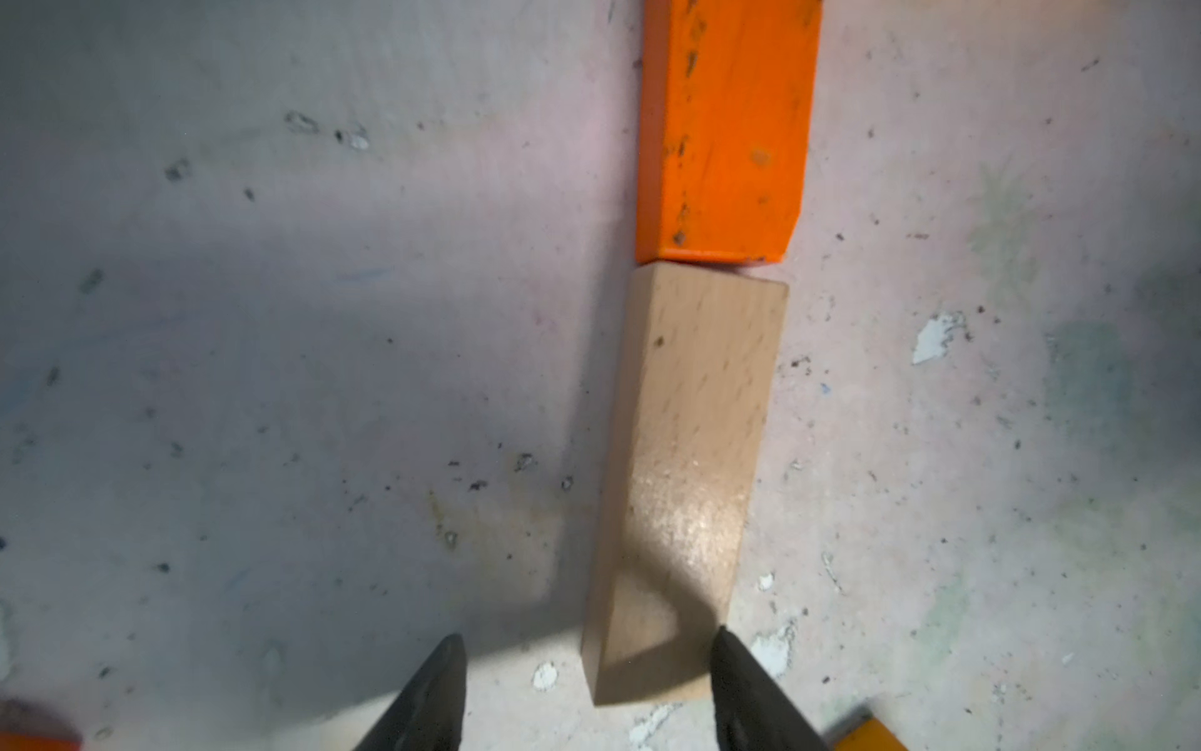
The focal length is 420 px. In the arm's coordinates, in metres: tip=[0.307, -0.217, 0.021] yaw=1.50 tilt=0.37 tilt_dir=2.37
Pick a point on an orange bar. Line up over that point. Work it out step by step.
Orange bar: at (727, 53)
Where the gripper would land: (588, 638)
Gap right in the picture ≈ 0.021 m
Gap up in the picture ≈ 0.107 m
Picture right, in the arm's axes = (cos(yaw), sin(yaw)) = (cos(1.50), sin(1.50)) = (0.071, 0.997)
Picture up, in the arm's axes = (-sin(yaw), cos(yaw)) = (-0.997, 0.071)
Move = gap right · picture right + gap up · picture up = 0.021 · (0.071, 0.997) + 0.107 · (-0.997, 0.071) = (-0.105, 0.029) m
Target = tip + move = (0.307, -0.217) + (-0.105, 0.029) = (0.202, -0.188) m
Length of the move = √((-0.105)² + 0.029²) = 0.109 m
Lined up to begin with (within 0.02 m)? 0.109 ≥ 0.02, so no
